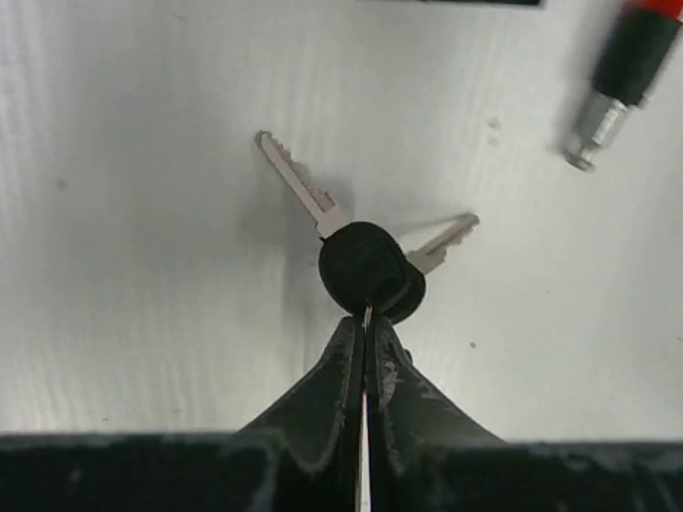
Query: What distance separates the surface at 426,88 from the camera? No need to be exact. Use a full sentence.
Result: From the lens, the surface at 426,88 is about 15 cm away.
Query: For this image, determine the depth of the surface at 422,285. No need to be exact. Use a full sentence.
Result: Along the camera's viewing axis, the surface at 422,285 is 15 cm out.
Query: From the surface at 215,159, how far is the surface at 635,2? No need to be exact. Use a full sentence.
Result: A straight line from the surface at 215,159 to the surface at 635,2 would be 13 cm long.
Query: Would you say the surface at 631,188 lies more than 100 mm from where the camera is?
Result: Yes
